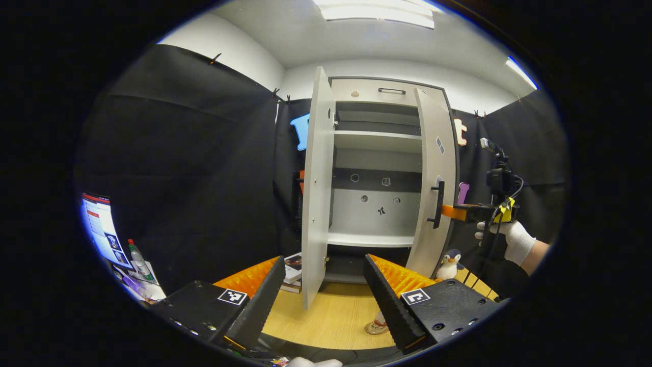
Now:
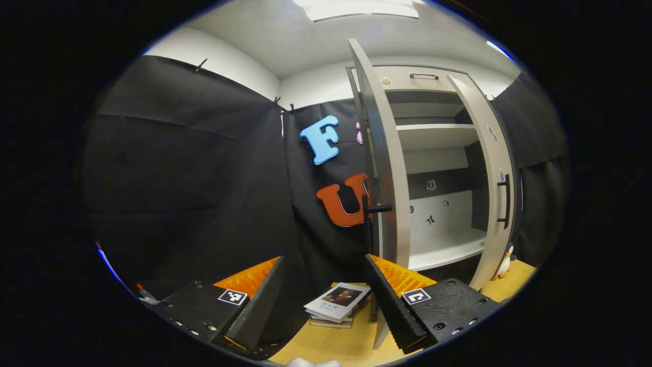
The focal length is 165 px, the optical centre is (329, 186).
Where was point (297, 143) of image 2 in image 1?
[286, 130]
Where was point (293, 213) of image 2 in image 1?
[273, 189]
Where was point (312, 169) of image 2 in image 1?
[295, 153]
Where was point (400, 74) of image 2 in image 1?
[370, 87]
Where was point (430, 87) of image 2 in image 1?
[394, 101]
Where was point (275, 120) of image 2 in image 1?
[271, 108]
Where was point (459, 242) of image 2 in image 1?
[400, 233]
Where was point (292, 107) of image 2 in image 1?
[288, 98]
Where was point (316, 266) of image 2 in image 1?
[285, 237]
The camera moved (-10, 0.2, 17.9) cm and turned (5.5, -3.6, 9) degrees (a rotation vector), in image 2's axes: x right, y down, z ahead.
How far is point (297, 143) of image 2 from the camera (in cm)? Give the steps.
In image 1: (286, 130)
Lens distortion: too large to triangulate
Estimated depth: about 105.3 cm
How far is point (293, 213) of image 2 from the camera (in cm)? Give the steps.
In image 1: (273, 189)
Lens distortion: small
With the camera's turn undone = (273, 189) rotated by (-5.5, 3.6, -9) degrees = (286, 213)
Disparity in x = 286 - 293 = -7 px, too small to triangulate
Estimated depth: about 106.0 cm
